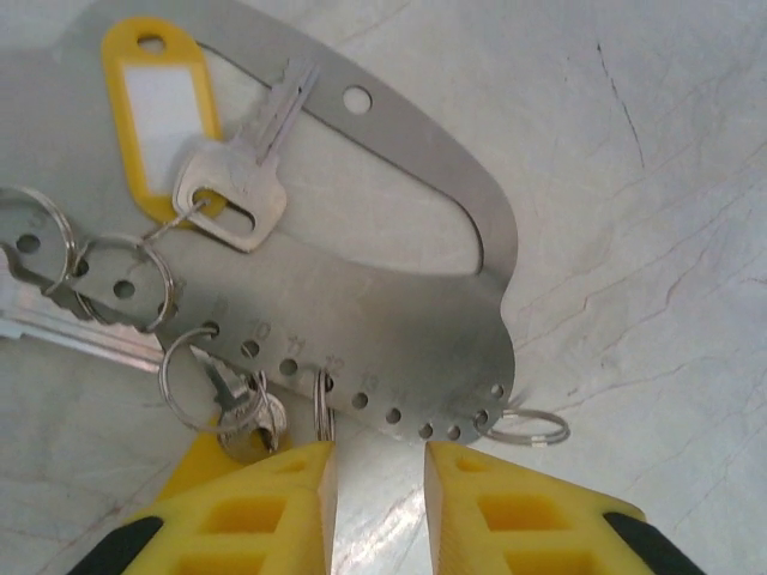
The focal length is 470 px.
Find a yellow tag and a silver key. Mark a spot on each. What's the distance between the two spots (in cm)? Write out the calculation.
Yellow tag: pixel (156, 71), depth: about 10.8 cm
Silver key: pixel (237, 168), depth: about 11.4 cm
Gap across the image: about 2.7 cm
Depth gap = 11.4 - 10.8 = 0.6 cm
Total distance = sqrt(gap across the image^2 + depth gap^2) = sqrt(2.7^2 + 0.6^2) = 2.8 cm
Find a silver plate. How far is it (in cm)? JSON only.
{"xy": [414, 342], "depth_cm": 12.7}
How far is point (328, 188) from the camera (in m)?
0.122
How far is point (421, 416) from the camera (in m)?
0.126
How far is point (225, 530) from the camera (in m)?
0.072
